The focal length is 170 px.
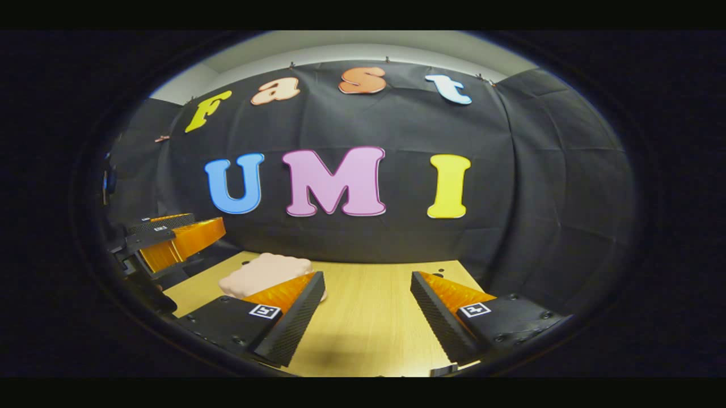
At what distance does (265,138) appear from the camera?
50.6 centimetres

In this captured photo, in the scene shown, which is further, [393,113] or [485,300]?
[393,113]

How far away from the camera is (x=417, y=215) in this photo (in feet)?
2.020

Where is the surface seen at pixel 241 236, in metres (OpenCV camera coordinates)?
(-0.594, 0.105, 0.665)

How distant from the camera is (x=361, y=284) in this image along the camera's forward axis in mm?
587

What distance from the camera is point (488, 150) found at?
507 millimetres

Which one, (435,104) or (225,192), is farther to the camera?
(225,192)

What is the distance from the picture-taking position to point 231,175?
0.554 meters

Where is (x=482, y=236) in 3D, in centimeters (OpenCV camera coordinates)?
(56.1, 9.8, 65.0)

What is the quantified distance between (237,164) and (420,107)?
772 millimetres

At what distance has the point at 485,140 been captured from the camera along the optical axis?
49.2cm

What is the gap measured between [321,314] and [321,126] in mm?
699

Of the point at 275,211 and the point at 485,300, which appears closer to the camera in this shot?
the point at 485,300

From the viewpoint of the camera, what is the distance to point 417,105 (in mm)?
464

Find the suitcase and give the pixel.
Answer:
(264, 275)

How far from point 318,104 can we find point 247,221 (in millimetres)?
622

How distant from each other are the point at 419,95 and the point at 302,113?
1.459 ft

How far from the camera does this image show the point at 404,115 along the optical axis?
48.3cm
